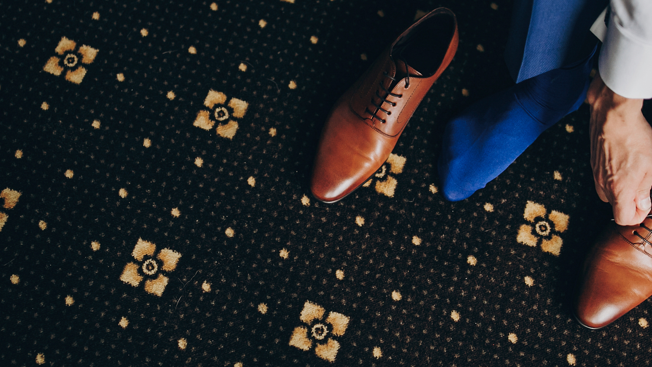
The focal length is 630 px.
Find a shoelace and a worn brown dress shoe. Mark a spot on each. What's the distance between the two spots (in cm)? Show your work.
Shoelace: pixel (387, 94), depth: about 85.0 cm
Worn brown dress shoe: pixel (381, 105), depth: about 85.9 cm
Offset across the image: about 1.7 cm
Depth offset = 85.9 - 85.0 = 0.9 cm
Straight-line distance = sqrt(offset across the image^2 + depth offset^2) = sqrt(1.7^2 + 0.9^2) = 1.9 cm
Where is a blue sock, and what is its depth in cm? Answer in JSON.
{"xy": [505, 128], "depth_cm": 84.3}
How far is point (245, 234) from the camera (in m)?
0.880
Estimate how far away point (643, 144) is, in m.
0.737
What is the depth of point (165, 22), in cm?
97.8
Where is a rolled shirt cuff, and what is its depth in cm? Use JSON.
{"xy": [634, 62], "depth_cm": 63.8}
